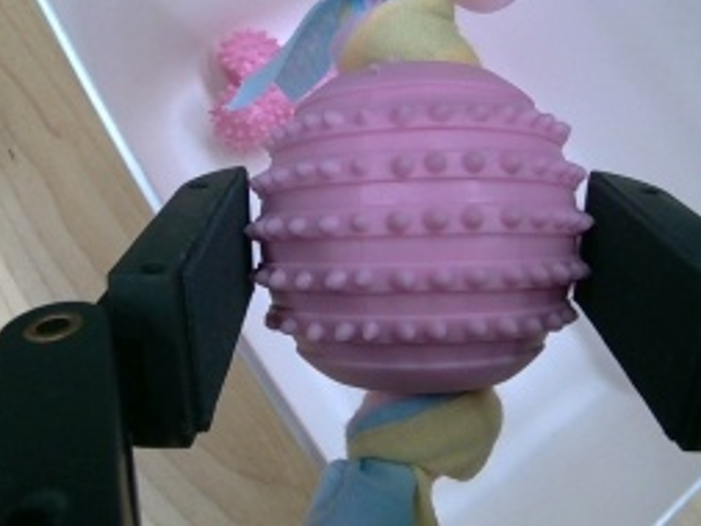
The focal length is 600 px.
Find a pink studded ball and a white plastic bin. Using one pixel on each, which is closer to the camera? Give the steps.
Pink studded ball: at (419, 228), depth ≈ 7.8 cm
White plastic bin: at (663, 45), depth ≈ 21.9 cm
Compare the depths: 7.8 < 21.9
Answer: pink studded ball
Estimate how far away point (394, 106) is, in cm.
8.3
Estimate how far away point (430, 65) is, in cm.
9.0
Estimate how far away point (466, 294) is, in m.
0.08
